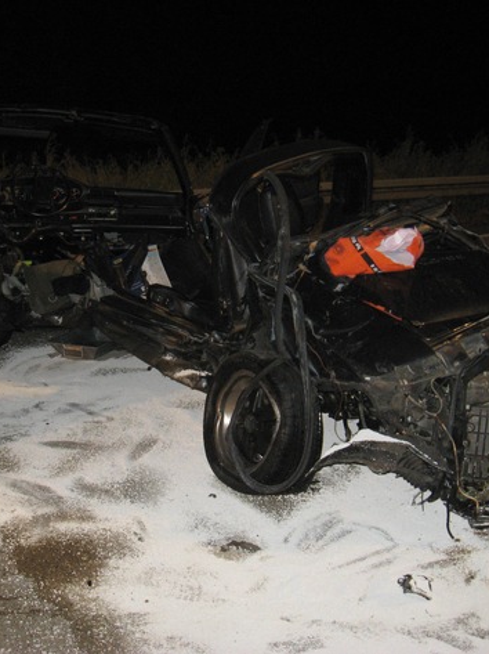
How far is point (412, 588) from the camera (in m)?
3.639
